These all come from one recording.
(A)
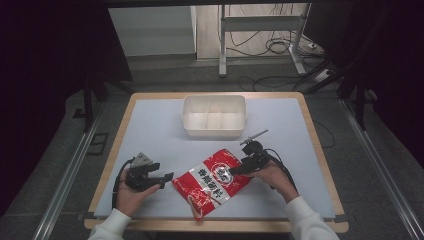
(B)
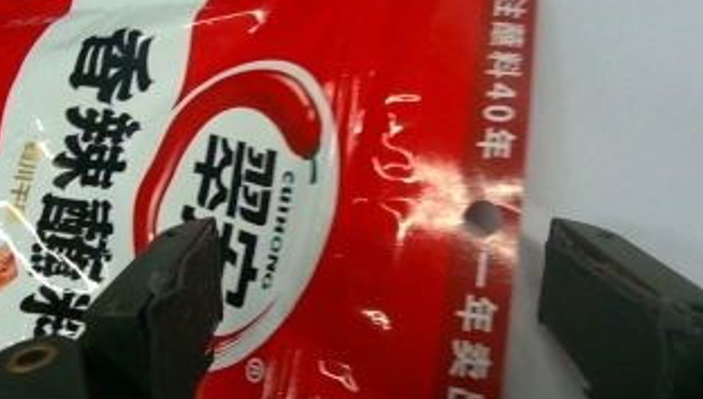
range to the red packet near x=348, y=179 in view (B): 12.0 cm
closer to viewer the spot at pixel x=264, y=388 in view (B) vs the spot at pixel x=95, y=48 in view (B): The spot at pixel x=264, y=388 in view (B)
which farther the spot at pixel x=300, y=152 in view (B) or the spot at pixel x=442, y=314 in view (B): The spot at pixel x=300, y=152 in view (B)
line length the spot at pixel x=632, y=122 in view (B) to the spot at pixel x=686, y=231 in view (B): 2.8 cm
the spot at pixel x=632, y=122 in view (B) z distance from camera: 11.8 cm
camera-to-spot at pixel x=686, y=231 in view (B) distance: 10.8 cm
